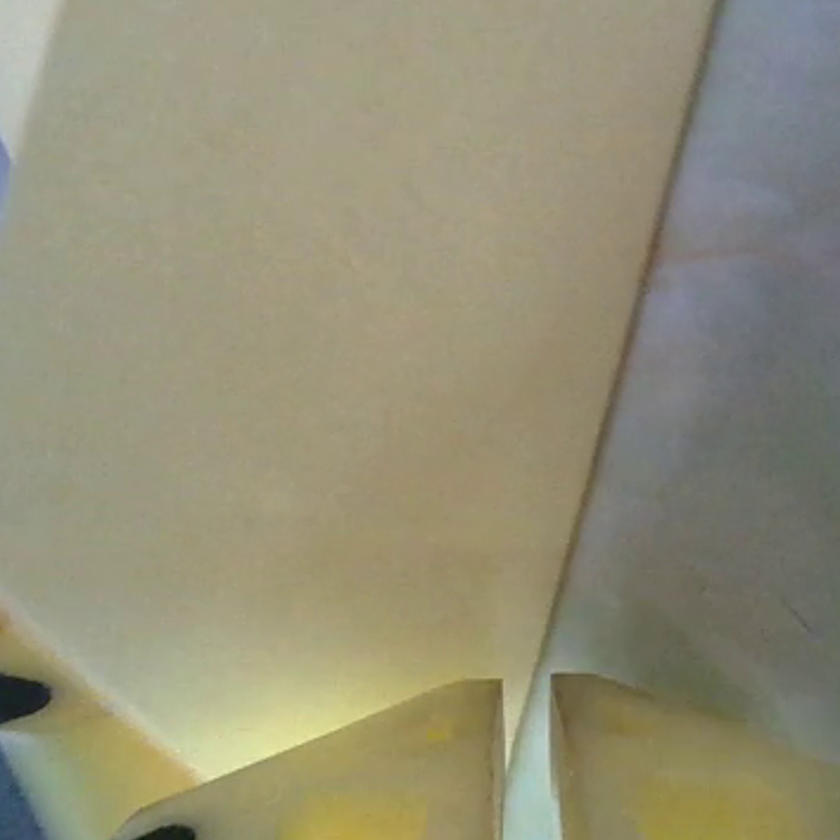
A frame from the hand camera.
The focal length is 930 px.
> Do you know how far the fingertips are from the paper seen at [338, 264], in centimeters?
It's 5.0 centimeters.
